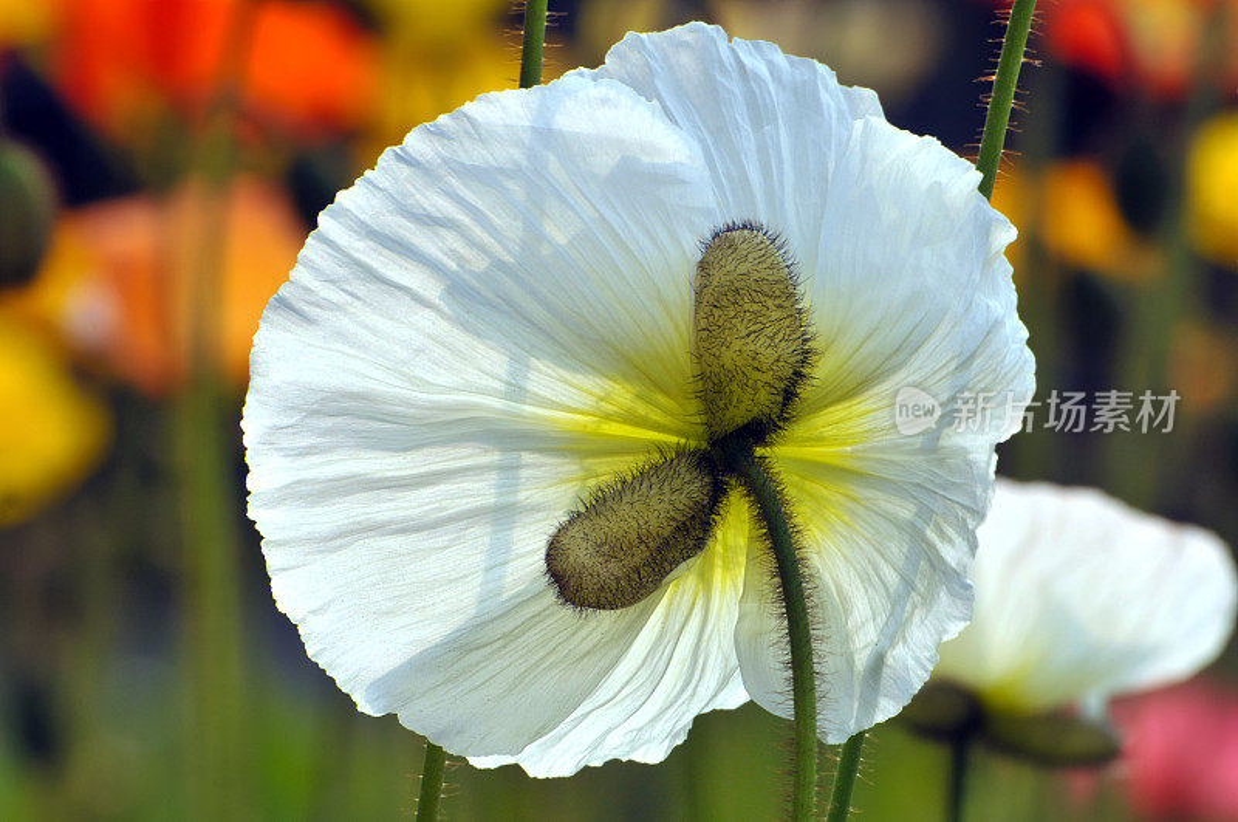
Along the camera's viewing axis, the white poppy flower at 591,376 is 23 cm out.
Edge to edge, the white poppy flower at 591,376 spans 8 cm.
